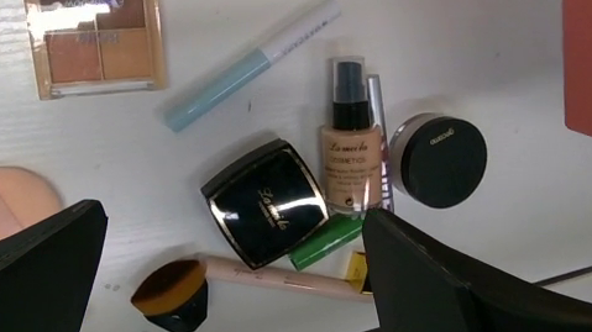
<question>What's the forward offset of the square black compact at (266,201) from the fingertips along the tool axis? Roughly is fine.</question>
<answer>The along-axis distance from the fingertips to the square black compact at (266,201) works out to 87 millimetres.</answer>
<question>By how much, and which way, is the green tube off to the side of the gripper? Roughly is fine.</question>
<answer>The side-to-side move that centers the gripper on the green tube is 66 millimetres right.</answer>
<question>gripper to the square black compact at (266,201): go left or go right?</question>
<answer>In the photo, the square black compact at (266,201) is found to the right of the gripper.</answer>
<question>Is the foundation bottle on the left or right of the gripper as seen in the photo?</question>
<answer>To bring the tool in line with the foundation bottle, nudge it right.</answer>
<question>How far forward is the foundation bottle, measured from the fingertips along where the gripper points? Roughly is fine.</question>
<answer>The along-axis distance from the fingertips to the foundation bottle works out to 112 millimetres.</answer>
